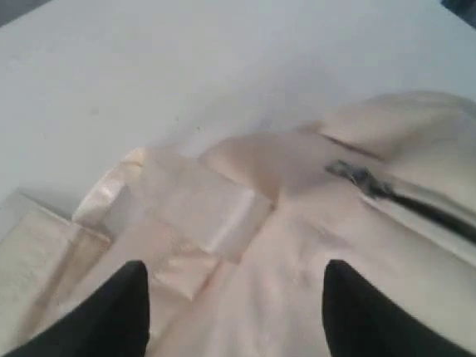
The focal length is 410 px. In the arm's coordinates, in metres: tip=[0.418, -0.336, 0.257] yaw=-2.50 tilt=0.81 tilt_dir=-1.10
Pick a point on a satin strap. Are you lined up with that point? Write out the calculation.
Satin strap: pixel (182, 207)
Where the gripper would land if lowered vertically: (192, 331)
Gap right in the picture ≈ -0.010 m
Gap up in the picture ≈ 0.075 m
Picture right, in the arm's axes = (cos(yaw), sin(yaw)) = (cos(-2.50), sin(-2.50)) = (-0.801, -0.598)
Picture up, in the arm's axes = (-sin(yaw), cos(yaw)) = (0.598, -0.801)
Move = gap right * picture right + gap up * picture up = -0.010 * (-0.801, -0.598) + 0.075 * (0.598, -0.801) = (0.053, -0.054) m
Goal = tip + move = (0.418, -0.336) + (0.053, -0.054) = (0.471, -0.390) m
Length of the move = sqrt(0.053^2 + (-0.054)^2) = 0.076 m
Lined up (within 0.02 m)? 0.076 >= 0.02, so no
